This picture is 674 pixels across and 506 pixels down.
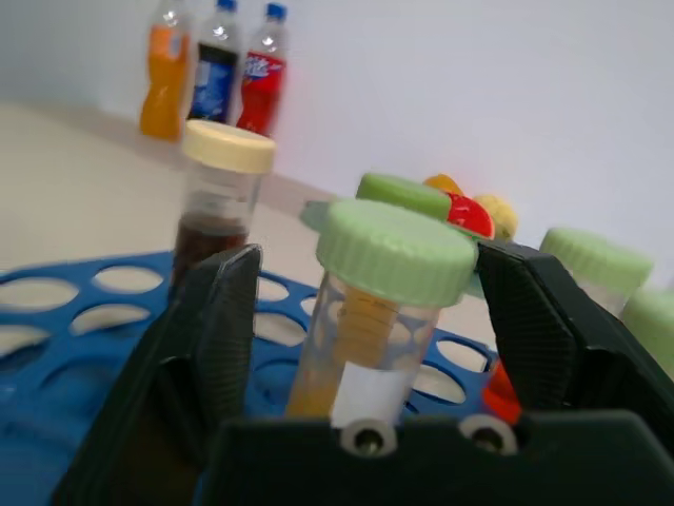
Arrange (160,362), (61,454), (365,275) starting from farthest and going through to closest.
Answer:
(61,454)
(365,275)
(160,362)

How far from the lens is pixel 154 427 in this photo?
0.060m

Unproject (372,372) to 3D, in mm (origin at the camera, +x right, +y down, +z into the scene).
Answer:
(8, 25, 89)

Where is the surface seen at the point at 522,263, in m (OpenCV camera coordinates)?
(0.038, 0.002, 0.083)

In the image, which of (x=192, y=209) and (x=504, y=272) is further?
(x=192, y=209)

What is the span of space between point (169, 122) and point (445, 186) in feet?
1.614

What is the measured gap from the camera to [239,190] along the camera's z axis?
0.519ft

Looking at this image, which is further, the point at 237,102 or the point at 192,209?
the point at 237,102

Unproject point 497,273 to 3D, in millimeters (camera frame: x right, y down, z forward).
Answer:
(36, 5, 93)

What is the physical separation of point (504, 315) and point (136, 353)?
0.237 ft

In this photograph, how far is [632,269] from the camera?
5.30 inches

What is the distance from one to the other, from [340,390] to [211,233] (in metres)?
0.095

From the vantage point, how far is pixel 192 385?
2.52 inches

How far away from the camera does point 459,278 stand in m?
0.078

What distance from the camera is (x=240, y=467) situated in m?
0.049

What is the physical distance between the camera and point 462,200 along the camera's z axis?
53.6 cm

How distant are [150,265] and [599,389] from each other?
0.190 meters

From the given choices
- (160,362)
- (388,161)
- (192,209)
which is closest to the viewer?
(160,362)

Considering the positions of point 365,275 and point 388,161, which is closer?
point 365,275

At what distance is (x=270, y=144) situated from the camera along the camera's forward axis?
157 millimetres

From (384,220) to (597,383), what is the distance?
0.154 feet

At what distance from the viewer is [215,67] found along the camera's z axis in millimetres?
661
